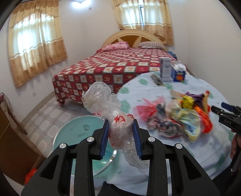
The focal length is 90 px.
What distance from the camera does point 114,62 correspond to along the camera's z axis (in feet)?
2.847

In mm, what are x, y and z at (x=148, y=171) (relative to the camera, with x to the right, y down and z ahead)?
(63, 160, 155)

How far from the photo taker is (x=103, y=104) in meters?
0.123

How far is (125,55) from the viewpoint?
4.135ft

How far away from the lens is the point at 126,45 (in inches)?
82.53

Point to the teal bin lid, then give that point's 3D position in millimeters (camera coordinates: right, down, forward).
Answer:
(78, 133), at (-174, 139, 339)

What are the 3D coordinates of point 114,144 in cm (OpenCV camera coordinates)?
(-0.8, 5.7, 10.8)

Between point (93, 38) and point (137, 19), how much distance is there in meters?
1.492

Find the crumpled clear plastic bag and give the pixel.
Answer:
(114, 120)

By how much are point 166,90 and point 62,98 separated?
4.653 ft

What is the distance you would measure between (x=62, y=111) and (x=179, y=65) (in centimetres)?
162.9

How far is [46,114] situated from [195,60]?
3353 millimetres

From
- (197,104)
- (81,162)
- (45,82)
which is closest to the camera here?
(81,162)

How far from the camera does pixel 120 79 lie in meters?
0.761

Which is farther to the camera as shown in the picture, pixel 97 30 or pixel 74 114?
pixel 97 30

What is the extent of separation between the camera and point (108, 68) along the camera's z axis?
30.89 inches

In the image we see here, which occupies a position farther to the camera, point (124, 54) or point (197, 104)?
point (124, 54)

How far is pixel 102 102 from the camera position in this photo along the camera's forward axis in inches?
4.78

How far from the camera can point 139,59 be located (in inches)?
35.57
